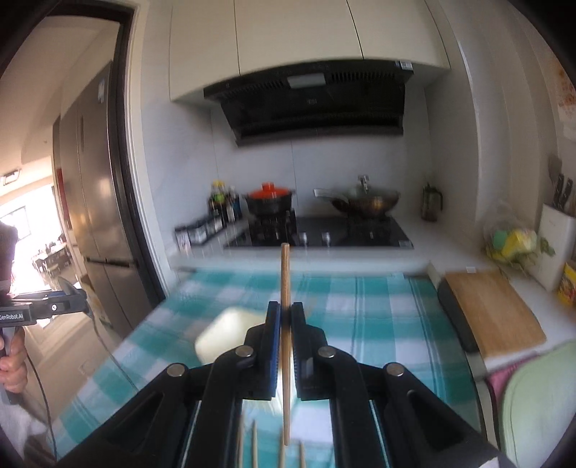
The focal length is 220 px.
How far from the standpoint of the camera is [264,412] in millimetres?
315

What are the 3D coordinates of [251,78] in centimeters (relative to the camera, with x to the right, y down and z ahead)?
(-13.2, -69.2, 69.8)

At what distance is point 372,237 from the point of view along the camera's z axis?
0.841 metres

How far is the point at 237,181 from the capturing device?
1278mm

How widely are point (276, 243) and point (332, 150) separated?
24.08 inches

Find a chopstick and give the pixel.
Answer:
(285, 288)

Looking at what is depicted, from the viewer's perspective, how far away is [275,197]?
0.925 metres

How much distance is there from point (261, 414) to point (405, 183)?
47.07 inches

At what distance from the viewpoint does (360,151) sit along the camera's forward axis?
104.3cm

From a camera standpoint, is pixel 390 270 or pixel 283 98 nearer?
pixel 390 270

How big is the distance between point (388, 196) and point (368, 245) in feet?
0.690

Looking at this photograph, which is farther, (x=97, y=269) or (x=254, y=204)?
(x=97, y=269)

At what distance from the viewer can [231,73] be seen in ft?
2.260

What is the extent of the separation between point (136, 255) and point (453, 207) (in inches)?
56.44

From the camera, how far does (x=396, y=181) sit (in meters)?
1.047

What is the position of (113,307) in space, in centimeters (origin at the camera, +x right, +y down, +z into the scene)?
(-120.6, 41.3, 118.6)

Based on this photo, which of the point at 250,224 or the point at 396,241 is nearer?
the point at 396,241

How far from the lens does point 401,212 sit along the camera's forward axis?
43.32 inches
